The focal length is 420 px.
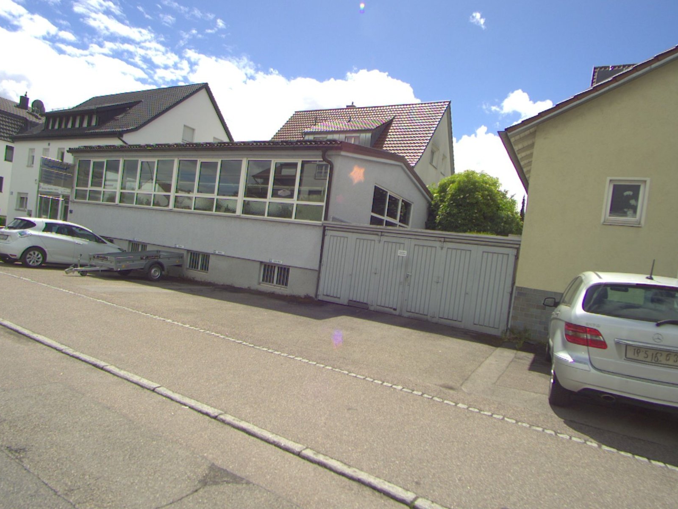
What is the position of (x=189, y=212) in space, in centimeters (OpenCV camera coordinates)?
(-539, -144, 1500)

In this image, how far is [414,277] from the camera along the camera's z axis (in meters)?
10.5

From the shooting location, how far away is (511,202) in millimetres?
18453

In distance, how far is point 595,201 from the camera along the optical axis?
858 cm

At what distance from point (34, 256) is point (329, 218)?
30.3 ft

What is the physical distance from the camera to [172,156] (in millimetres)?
15598

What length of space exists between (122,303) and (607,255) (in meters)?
9.73

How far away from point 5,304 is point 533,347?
9953mm

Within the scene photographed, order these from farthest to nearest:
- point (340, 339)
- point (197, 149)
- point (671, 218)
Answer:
point (197, 149)
point (671, 218)
point (340, 339)

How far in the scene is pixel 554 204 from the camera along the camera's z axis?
8928mm

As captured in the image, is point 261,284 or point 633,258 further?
point 261,284

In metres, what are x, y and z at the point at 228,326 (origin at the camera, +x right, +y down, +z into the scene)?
(-1.97, 1.23, 7.37)

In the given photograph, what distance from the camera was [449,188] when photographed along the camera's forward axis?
60.7ft

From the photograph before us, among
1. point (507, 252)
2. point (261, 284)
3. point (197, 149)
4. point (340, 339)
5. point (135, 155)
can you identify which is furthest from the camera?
point (135, 155)

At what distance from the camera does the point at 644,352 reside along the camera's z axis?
4.23 m

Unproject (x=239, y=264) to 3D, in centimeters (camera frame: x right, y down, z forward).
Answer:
(-331, 32, 1378)

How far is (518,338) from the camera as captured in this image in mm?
8979

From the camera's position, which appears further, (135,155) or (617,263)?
(135,155)

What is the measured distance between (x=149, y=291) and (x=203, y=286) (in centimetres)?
273

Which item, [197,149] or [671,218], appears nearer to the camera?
[671,218]

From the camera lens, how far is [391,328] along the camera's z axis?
902 cm

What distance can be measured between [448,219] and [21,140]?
33.0 m

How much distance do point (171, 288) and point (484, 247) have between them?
860cm
